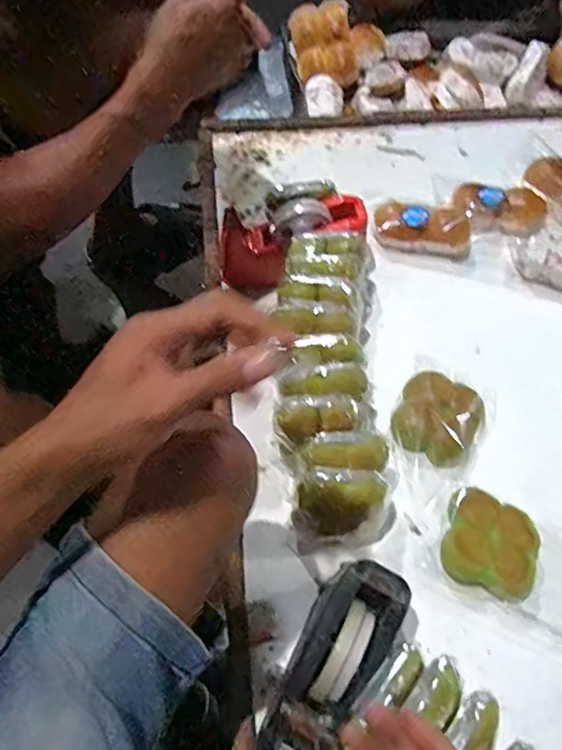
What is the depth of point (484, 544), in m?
0.62
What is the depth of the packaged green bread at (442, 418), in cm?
72.1
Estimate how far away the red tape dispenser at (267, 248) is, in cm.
79.5
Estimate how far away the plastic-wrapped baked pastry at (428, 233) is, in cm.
86.2
